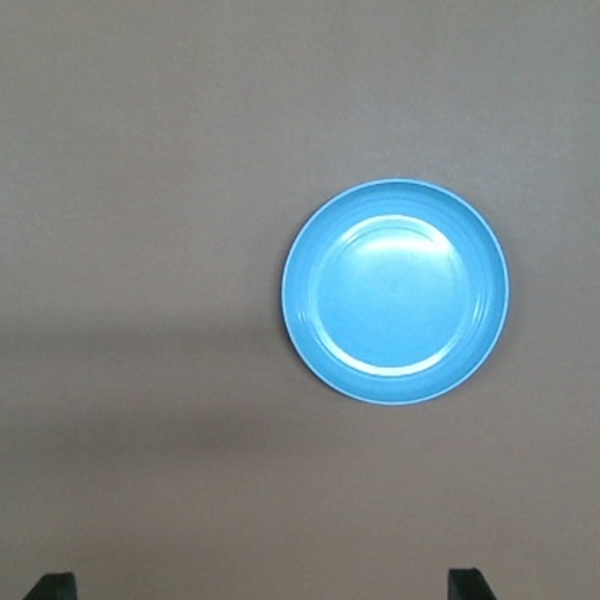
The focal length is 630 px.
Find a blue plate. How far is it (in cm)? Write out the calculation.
Pixel: (394, 286)
Endpoints: (282, 291), (508, 291)
Apparent size = 508 - 282 = 226 px
Real size ~ 19.8 cm
Depth = focal length * real size / apparent size = 630 * 19.8 / 226 = 55.2 cm
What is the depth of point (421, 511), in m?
0.609
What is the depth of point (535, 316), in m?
0.574
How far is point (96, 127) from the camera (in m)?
0.554
